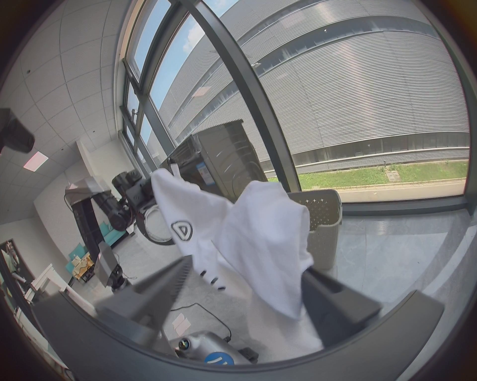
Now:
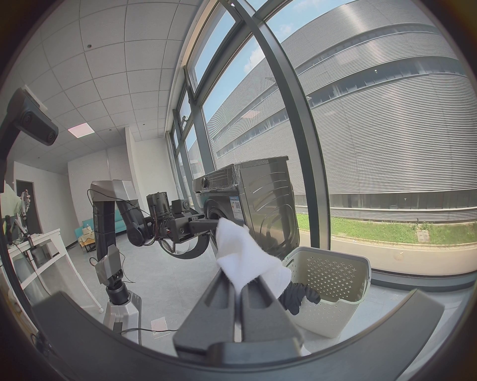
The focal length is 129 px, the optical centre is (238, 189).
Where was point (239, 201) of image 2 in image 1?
[205, 166]
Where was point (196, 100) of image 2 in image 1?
[142, 89]
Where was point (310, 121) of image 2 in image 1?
[256, 84]
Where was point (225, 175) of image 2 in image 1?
[186, 147]
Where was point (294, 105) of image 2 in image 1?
[240, 74]
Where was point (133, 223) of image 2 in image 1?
[112, 210]
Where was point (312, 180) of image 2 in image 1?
[269, 137]
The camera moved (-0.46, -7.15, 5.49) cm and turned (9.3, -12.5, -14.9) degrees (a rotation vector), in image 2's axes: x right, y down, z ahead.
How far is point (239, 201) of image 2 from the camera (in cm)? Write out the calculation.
Match in image 1: (205, 166)
Lens distortion: small
Corrected for the turn = (205, 166) rotated by (-9.3, 12.5, 14.9) degrees = (238, 184)
Shift in y = 184 - 201 = -17 px
Pixels from centre = 184 - 189 = -5 px
Depth = (focal length * move down - pixels from centre * move ahead) / shift = (129 * (-7.15) - (-5) * 5.49) / (-17) = (-922.35 - (-27.45)) / (-17) = -894.9 / (-17) = 52.6 cm
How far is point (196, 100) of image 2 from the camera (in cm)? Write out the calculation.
Match in image 1: (142, 89)
Lens distortion: too large to triangulate
Estimated depth: about 159.2 cm
